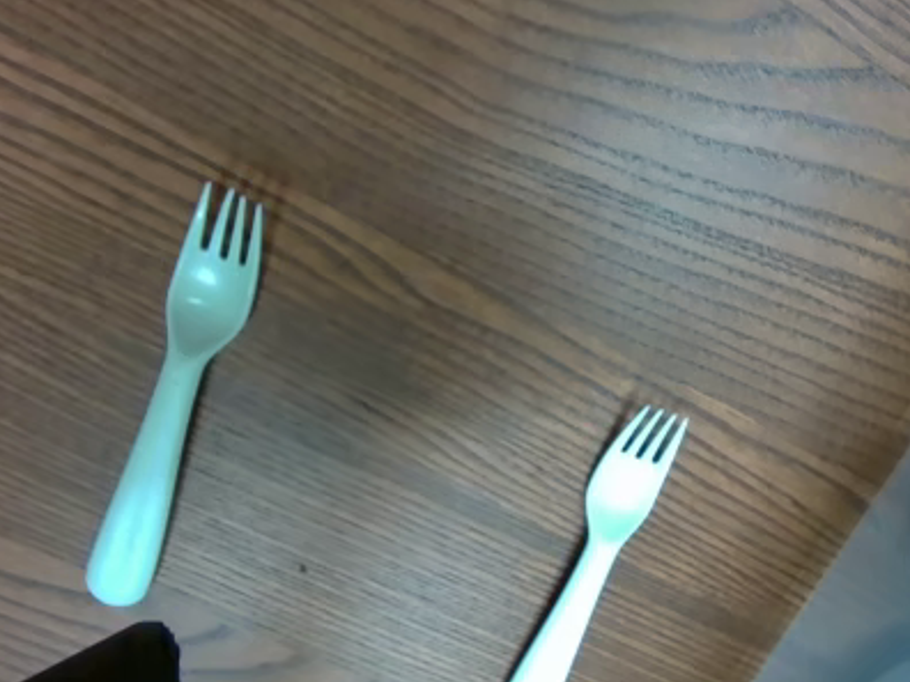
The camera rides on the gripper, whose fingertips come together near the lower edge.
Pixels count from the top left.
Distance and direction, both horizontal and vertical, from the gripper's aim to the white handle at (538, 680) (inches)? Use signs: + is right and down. (-0.2, 6.3)
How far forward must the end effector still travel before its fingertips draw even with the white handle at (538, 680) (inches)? 5.7
